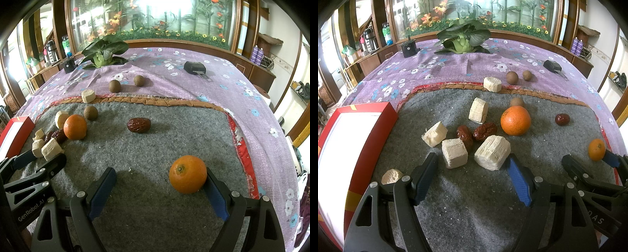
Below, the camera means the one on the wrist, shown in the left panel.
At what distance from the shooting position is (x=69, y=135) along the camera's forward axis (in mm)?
124

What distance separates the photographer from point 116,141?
0.459 ft

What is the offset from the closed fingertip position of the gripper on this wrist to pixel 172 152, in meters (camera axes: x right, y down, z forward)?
(0.017, -0.020, 0.001)

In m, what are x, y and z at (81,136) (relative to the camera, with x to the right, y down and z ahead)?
(-0.097, -0.002, 0.134)

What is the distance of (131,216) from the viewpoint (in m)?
0.090

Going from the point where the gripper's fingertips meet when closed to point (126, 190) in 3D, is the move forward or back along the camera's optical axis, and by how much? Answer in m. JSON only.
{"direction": "back", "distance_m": 0.024}

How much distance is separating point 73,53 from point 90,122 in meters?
1.526

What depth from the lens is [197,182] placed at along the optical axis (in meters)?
0.086

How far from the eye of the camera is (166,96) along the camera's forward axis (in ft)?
0.643

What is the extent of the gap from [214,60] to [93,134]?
516 mm

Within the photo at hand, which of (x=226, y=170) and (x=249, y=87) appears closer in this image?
(x=226, y=170)

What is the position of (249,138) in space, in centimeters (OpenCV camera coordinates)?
(13.8, 0.1, 13.8)

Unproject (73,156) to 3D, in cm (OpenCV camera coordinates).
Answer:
(-10.7, 2.3, 12.5)

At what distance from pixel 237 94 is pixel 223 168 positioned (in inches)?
8.20

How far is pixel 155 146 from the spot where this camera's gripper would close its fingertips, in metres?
0.028

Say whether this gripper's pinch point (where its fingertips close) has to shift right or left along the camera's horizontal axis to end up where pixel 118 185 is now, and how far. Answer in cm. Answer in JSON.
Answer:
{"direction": "left", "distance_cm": 3.8}

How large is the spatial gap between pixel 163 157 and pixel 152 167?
0.016m

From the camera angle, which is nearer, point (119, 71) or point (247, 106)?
point (247, 106)

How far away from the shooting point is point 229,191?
6.9 cm

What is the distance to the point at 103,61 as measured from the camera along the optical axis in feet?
0.915

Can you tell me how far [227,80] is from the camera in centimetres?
26.1

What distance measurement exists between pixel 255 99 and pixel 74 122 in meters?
0.368

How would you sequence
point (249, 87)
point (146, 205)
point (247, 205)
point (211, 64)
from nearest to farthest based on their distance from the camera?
point (247, 205) → point (146, 205) → point (249, 87) → point (211, 64)

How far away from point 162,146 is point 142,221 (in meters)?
0.083

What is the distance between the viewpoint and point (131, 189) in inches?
4.20

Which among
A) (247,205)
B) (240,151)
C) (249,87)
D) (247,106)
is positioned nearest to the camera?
(247,205)
